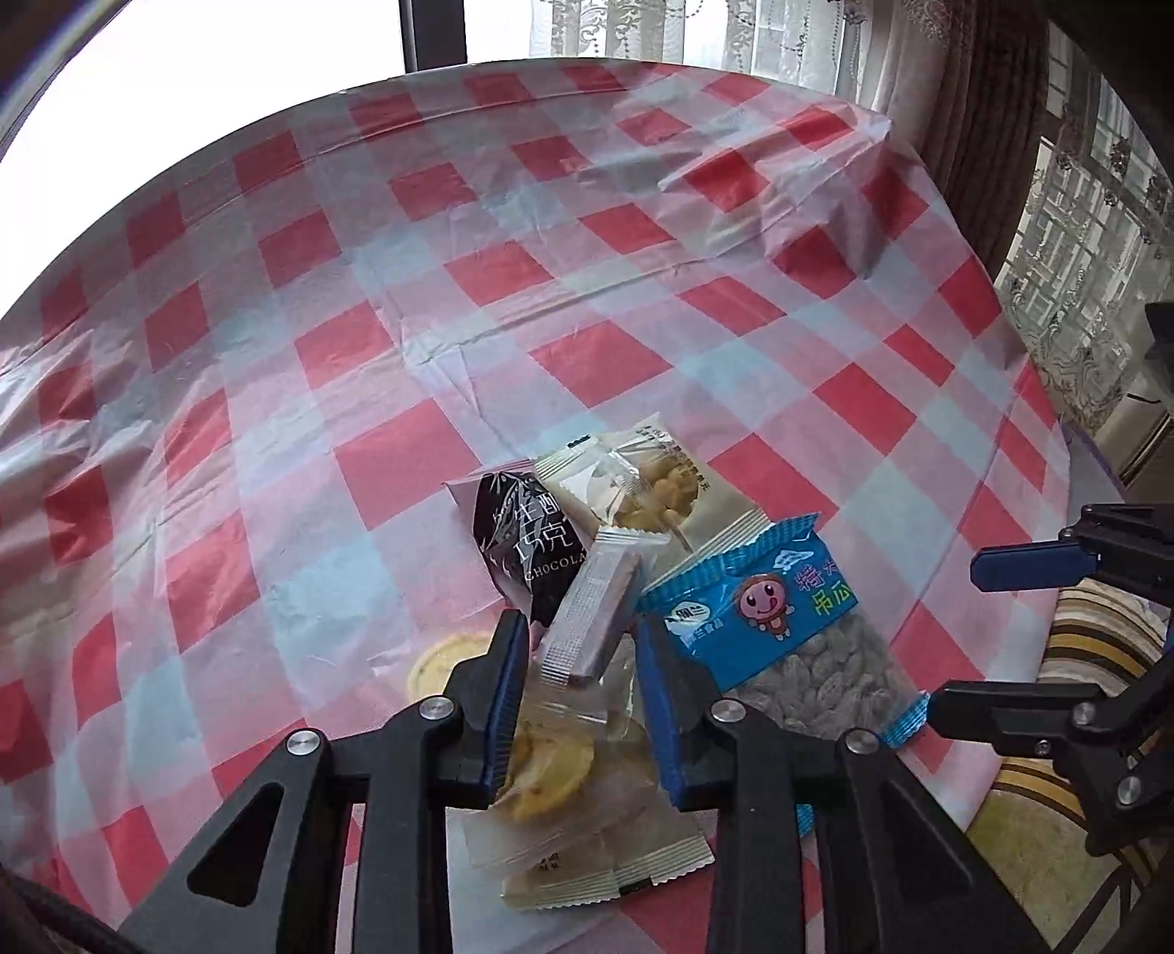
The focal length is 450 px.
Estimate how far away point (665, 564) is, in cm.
15.2
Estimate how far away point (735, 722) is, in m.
0.072
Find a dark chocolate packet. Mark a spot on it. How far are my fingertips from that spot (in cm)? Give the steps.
Where the fingertips would meet: pixel (578, 625), depth ~ 13.1 cm
Dark chocolate packet: pixel (523, 534), depth ~ 14.8 cm
Ahead = object depth - fingertip depth = 14.8 - 13.1 = 1.7 cm
Right of the fingertips ~ -1.8 cm
Down from the fingertips ~ -2.6 cm
Distance = sqrt(ahead**2 + right**2 + down**2) = sqrt(1.7**2 + (-1.8)**2 + (-2.6)**2) = 3.6 cm
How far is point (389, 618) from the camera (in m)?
0.153
